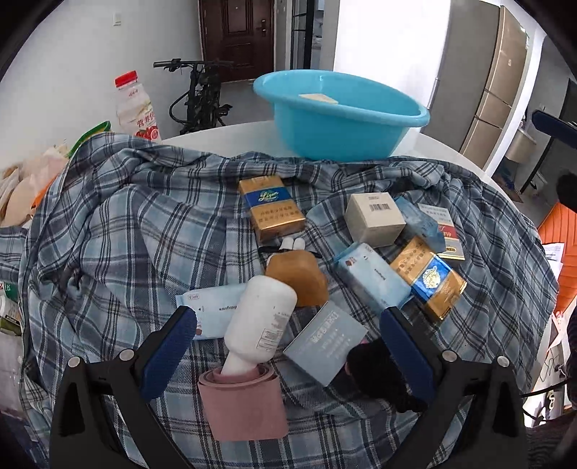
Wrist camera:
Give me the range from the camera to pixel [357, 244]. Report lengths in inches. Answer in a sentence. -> Relative to the camera, pixel [357, 244] sits at a depth of 9.0 inches.
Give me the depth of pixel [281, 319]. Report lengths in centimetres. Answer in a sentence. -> The depth of pixel [281, 319] is 14.5 centimetres.
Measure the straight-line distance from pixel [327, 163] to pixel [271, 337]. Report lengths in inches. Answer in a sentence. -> The real-world distance between pixel [327, 163] and pixel [271, 337] is approximately 9.6 inches.
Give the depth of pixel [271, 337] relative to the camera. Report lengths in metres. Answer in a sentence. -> Along the camera's viewing axis, pixel [271, 337] is 0.140 metres out.
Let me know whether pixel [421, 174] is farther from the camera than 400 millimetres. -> No
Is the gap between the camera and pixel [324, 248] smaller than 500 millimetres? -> Yes
